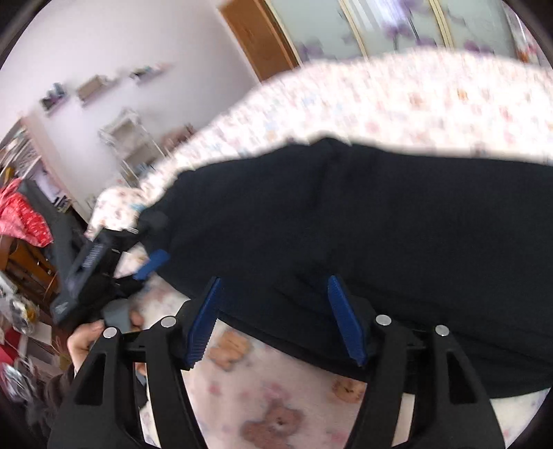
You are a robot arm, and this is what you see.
Less than 7cm between the lens and the pants at (x=380, y=225)?
no

I'd like the distance from the camera to the spot at pixel (x=190, y=283). [centimetres]
The camera is 19.7cm from the spot at pixel (x=190, y=283).

From where this photo was taken, how far away is the spot at pixel (x=352, y=168)? [centimetres]
Estimated at 21.1cm.

Guess how far the spot at pixel (x=103, y=277) is from the lens. [centimetres]
Roughly 15.7cm.

